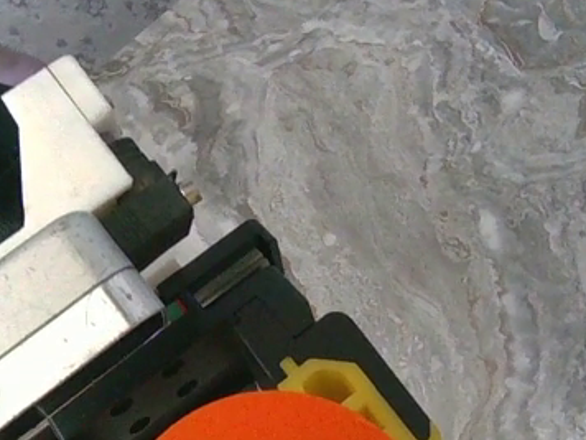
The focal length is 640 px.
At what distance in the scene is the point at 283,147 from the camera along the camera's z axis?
55.9 cm

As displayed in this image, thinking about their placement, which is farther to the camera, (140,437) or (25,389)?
(140,437)

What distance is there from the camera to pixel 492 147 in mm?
494

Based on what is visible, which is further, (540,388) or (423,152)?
(423,152)

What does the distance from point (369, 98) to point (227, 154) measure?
0.130 meters

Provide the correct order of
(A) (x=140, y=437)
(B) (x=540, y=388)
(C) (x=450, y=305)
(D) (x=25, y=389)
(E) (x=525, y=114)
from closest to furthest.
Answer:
(D) (x=25, y=389) → (A) (x=140, y=437) → (B) (x=540, y=388) → (C) (x=450, y=305) → (E) (x=525, y=114)

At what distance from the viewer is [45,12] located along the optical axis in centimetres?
69.9

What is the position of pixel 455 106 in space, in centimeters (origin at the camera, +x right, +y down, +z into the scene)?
(12.5, -8.7, 52.4)

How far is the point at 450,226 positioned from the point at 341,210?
84 mm

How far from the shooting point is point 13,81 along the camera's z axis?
0.125 m

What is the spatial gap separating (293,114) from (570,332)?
0.287m

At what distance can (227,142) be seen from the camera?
0.583 meters

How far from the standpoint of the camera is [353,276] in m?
0.477

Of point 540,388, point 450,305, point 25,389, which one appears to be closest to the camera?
point 25,389

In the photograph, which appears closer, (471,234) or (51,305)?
(51,305)

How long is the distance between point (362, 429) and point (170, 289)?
0.294 feet

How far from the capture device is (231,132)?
1.928 feet

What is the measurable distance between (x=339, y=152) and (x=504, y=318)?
0.190 meters

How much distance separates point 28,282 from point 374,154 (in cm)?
44.2

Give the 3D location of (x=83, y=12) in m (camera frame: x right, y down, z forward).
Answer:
(-0.236, -0.233, 0.724)

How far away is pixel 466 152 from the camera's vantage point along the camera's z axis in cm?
49.9

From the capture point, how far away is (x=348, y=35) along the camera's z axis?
0.602 metres

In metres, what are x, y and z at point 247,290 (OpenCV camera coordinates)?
(-0.012, 0.019, 0.167)
